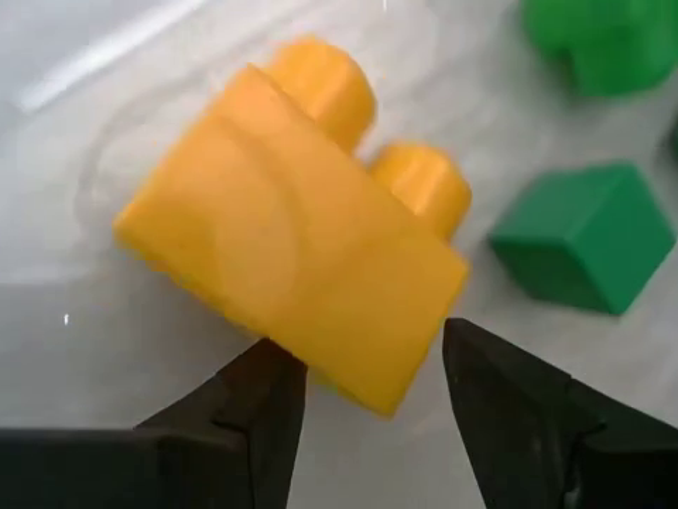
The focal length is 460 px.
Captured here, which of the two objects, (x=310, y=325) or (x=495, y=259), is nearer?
(x=310, y=325)

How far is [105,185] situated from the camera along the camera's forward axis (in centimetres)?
10.7

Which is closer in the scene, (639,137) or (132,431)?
(132,431)

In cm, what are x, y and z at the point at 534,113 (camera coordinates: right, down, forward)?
(6.4, -4.6, 15.2)

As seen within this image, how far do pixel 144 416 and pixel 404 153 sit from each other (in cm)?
9.3

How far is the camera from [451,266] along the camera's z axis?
0.332 feet

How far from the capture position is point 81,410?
0.361 ft

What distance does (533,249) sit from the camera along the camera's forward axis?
127mm

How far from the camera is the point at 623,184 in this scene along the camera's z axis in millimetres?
118

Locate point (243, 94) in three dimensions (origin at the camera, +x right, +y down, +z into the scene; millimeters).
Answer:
(-18, -29, 83)

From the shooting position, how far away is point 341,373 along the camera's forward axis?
3.55 inches

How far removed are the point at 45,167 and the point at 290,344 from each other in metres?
0.072

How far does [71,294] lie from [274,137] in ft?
0.216

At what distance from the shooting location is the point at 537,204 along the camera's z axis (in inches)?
5.33

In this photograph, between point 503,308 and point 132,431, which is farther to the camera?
point 503,308

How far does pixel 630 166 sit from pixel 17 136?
149 millimetres

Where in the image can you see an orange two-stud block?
(288, 228)

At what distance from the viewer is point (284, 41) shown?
11.8cm
